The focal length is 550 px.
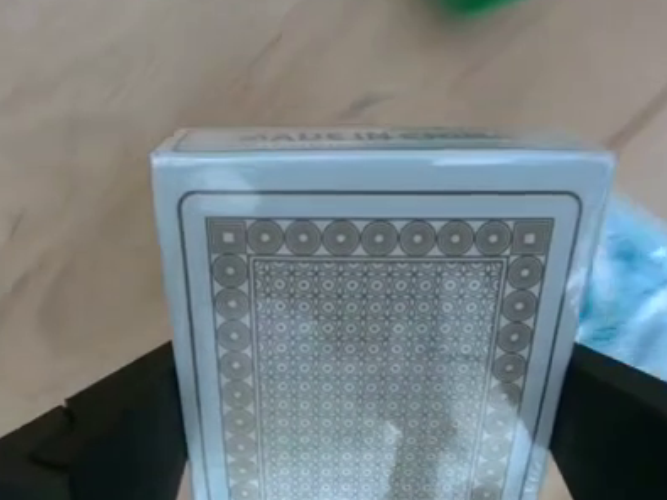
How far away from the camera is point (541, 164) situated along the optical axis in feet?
0.247

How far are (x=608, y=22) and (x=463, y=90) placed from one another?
4.9cm

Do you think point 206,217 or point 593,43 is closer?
point 206,217

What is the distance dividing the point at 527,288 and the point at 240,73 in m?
0.096

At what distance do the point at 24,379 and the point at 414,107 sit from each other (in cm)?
13.3

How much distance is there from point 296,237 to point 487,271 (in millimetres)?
28

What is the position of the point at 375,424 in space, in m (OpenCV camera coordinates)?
(0.007, 0.029, 0.091)

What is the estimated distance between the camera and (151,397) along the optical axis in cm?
7.9

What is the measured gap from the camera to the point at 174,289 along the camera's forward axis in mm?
81

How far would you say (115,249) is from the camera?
0.146 metres

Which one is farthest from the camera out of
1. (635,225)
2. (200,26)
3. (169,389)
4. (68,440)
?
(635,225)

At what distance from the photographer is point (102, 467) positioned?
6.5cm

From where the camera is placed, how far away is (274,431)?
0.297 feet

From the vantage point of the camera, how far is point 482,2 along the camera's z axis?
0.149 metres

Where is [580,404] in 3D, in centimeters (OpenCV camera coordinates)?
(3.9, 2.5, 8.8)

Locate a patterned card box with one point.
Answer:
(380, 353)

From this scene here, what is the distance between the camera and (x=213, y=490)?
9.5 centimetres

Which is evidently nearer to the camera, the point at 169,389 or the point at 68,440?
the point at 68,440
